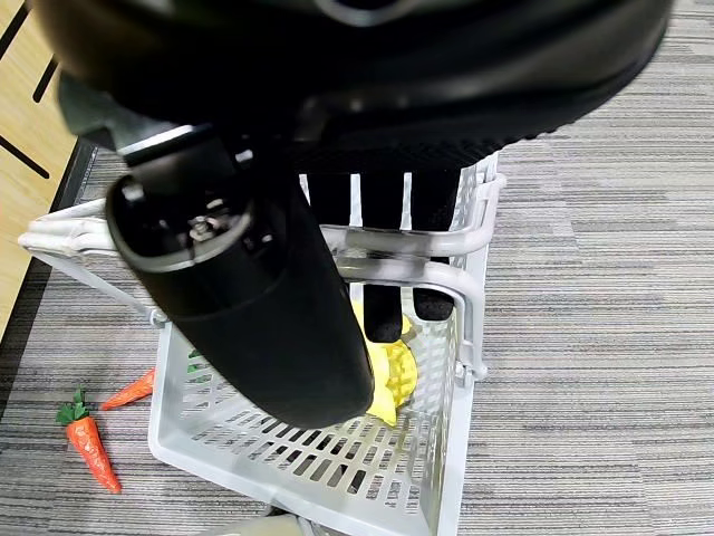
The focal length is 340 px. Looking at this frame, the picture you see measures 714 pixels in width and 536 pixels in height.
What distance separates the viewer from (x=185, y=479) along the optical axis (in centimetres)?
57.1

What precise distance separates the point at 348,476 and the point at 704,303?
32.15 inches

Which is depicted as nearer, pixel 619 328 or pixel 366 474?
pixel 366 474

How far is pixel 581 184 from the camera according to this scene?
794 mm

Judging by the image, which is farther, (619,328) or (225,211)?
(619,328)

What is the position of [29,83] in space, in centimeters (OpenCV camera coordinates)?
(-67.0, -39.9, 66.9)

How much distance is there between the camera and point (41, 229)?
19.7 centimetres

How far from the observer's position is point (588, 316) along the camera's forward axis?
67.2 centimetres

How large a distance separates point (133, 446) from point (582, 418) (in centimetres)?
80.5

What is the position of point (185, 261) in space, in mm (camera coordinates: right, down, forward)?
(-28, -3, 55)

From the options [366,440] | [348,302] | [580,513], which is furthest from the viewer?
[580,513]

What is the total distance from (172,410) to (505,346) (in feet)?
1.882

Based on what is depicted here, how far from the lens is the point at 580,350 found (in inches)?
25.41

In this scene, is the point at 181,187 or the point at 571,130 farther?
the point at 571,130

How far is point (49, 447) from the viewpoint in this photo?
0.594 m

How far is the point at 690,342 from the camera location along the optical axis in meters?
0.644

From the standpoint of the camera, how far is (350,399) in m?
0.105

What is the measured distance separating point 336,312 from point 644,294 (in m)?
0.851

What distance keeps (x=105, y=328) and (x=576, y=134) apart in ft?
3.878

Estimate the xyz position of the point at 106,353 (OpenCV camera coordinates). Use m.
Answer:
(-0.495, 0.149, 0.662)

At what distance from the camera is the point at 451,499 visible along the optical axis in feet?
0.758

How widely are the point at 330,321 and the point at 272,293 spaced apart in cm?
2.0

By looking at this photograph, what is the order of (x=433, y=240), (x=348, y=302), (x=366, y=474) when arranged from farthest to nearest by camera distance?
(x=366, y=474)
(x=433, y=240)
(x=348, y=302)
